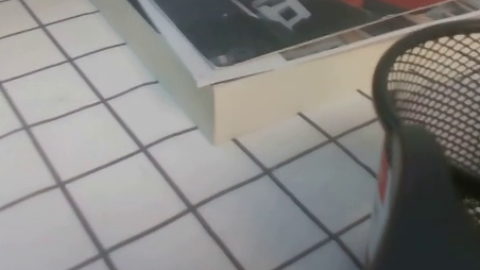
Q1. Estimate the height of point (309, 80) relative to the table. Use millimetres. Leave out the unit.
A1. 19

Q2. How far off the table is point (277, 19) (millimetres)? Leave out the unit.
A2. 37

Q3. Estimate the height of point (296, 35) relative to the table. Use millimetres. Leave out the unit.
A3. 36

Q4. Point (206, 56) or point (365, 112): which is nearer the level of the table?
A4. point (365, 112)

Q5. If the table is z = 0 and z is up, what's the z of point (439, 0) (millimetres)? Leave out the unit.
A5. 37

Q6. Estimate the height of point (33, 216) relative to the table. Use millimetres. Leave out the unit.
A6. 0

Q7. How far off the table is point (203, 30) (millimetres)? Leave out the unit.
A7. 37

